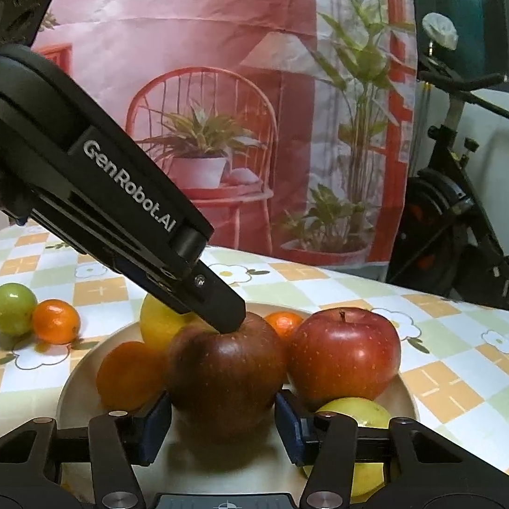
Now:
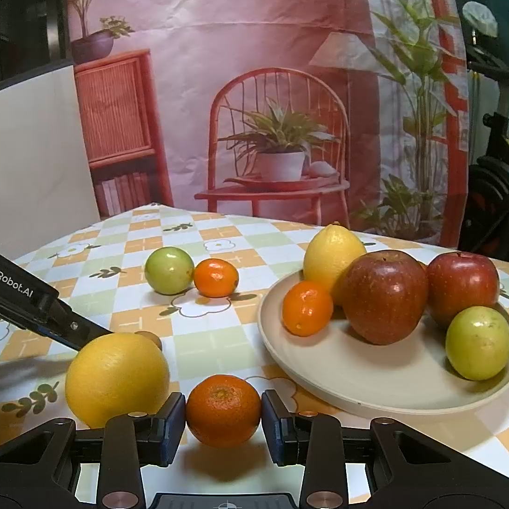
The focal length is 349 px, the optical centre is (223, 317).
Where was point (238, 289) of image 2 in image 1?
[83, 334]
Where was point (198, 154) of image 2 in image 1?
hidden
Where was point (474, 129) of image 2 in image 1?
[418, 140]
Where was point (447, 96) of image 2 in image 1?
[391, 105]
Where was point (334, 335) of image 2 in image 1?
hidden
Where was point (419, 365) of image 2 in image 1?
[263, 466]
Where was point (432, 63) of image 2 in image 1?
[378, 70]
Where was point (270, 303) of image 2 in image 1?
[91, 366]
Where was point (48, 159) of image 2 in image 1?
out of view
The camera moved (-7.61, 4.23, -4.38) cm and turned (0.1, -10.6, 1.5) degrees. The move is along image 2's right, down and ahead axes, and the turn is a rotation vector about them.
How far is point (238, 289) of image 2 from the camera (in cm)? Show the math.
In image 1: (83, 334)
Lens distortion: too large to triangulate
Depth by eye ≈ 33.0 cm
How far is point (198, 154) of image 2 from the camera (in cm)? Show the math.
In image 1: hidden, so can't triangulate
Depth by eye ≈ 85.0 cm
